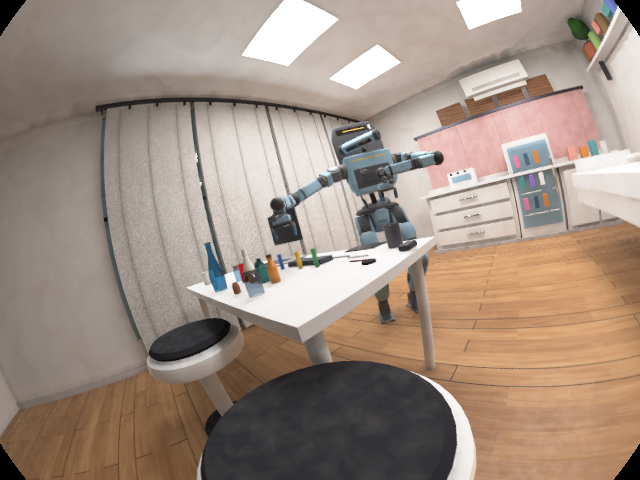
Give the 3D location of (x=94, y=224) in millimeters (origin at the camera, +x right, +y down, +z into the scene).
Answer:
(-2281, -157, 1504)

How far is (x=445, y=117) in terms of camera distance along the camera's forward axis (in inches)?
127.60

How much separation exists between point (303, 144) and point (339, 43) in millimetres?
1669

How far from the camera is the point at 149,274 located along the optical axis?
1788 millimetres

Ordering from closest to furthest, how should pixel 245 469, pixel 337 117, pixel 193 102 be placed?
pixel 245 469 → pixel 193 102 → pixel 337 117

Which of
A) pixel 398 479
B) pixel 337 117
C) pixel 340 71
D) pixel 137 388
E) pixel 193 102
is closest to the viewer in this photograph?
pixel 398 479

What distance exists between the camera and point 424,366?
108.8 cm

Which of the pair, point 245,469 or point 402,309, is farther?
point 402,309

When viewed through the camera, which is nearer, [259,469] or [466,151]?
[259,469]

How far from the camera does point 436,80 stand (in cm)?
308.4

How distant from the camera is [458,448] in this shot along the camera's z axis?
7.43 inches

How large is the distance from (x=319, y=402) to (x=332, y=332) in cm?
163.7

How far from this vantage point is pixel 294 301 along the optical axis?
63.6cm

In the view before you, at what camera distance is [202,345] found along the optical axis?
77.8cm

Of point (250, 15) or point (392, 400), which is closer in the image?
point (392, 400)

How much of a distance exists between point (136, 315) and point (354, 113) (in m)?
4.85

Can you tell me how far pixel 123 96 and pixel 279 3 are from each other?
76.96 inches

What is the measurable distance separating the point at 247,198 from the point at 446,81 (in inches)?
160.26

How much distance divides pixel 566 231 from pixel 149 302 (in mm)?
5121

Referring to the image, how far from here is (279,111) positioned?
311.5cm

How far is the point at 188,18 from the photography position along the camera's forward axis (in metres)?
1.05

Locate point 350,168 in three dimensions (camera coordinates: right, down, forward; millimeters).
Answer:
(230, -540, 1659)

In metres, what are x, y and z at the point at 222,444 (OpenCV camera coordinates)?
(-0.174, 0.365, 0.265)
